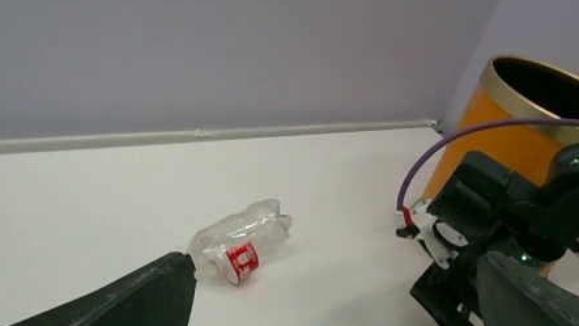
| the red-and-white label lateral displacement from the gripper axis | Left: 11.7 cm |
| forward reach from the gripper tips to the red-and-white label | 22.6 cm |
